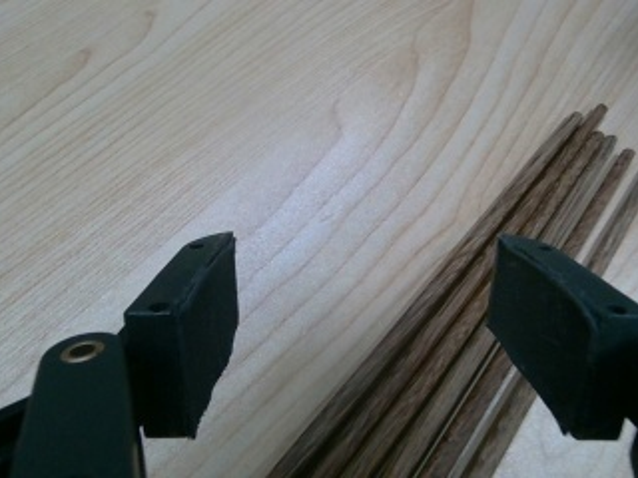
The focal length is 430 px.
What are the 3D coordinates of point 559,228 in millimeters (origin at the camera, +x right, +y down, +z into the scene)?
(83, -4, 148)

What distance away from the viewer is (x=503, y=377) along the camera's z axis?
0.417ft

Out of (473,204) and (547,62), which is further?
(547,62)

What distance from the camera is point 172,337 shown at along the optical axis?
0.218 ft

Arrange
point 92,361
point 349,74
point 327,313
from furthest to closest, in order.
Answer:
point 349,74 > point 327,313 > point 92,361

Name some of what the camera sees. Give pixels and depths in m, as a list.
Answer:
- sticks (545,188): 0.153 m

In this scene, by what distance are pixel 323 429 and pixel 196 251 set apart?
0.066m

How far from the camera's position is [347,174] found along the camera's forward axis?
15.8 centimetres

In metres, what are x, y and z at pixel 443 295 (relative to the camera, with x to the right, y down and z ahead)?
(0.040, 0.018, 0.137)

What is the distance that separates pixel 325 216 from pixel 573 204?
8.8cm

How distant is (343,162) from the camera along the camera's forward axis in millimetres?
160

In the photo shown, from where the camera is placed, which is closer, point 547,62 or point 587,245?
point 587,245

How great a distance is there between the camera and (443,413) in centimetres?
12.2

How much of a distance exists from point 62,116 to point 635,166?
22.0 centimetres

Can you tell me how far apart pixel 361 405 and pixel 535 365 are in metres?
0.058

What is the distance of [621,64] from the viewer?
0.611 feet

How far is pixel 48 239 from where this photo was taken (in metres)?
0.144

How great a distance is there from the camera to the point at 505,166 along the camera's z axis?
162 millimetres
